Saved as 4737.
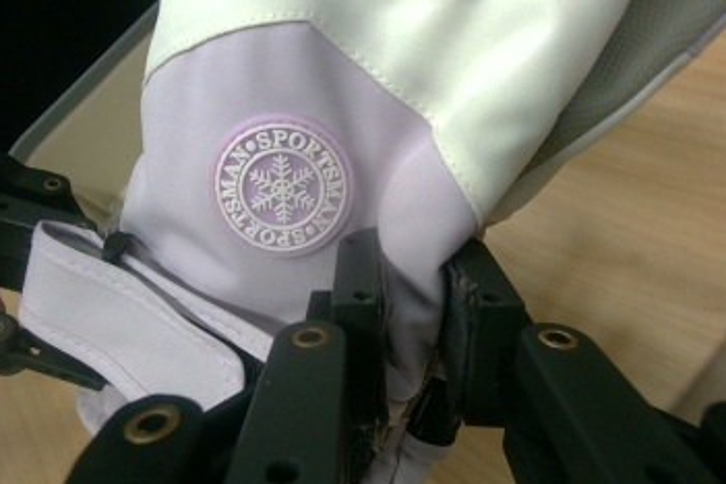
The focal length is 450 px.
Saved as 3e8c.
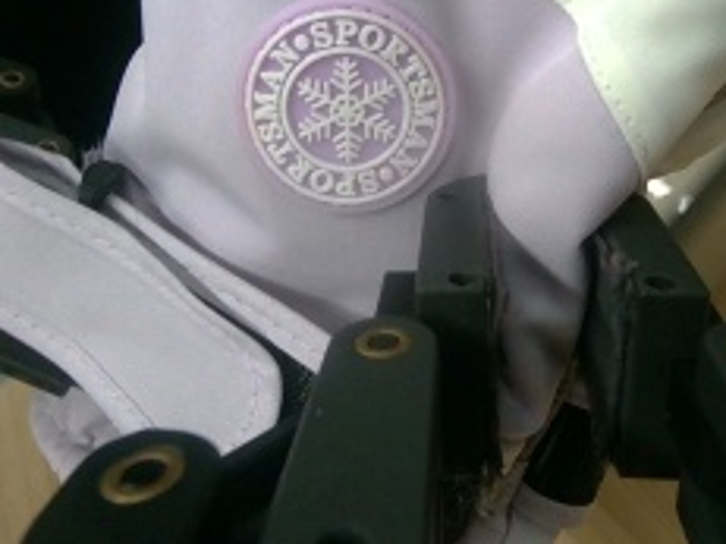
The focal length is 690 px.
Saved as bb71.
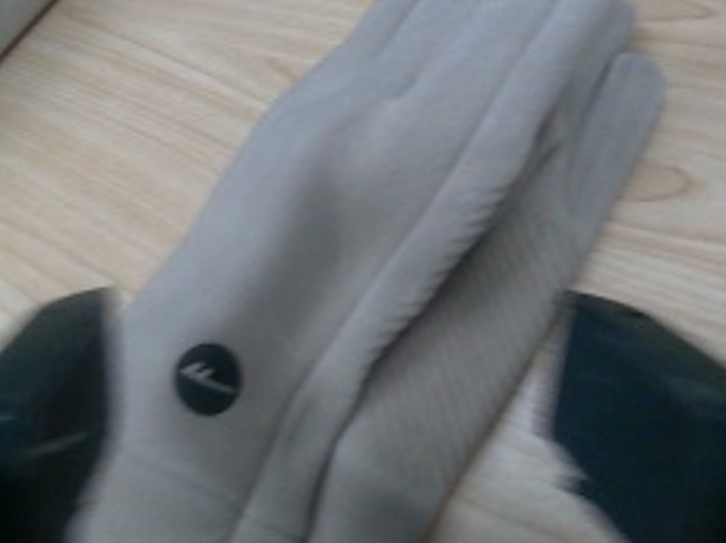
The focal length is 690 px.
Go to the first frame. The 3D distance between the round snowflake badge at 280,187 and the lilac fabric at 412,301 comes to 0.036 meters.
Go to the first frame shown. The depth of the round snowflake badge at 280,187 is 0.091 meters.
